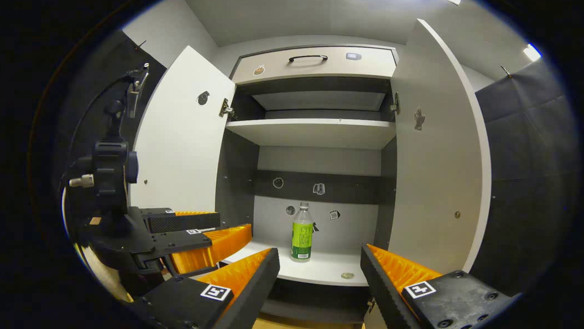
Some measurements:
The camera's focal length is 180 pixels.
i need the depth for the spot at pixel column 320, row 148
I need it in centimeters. 64.8 cm
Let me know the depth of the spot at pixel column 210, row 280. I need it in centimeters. 8.2 cm
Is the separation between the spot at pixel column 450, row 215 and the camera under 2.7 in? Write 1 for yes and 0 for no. 0
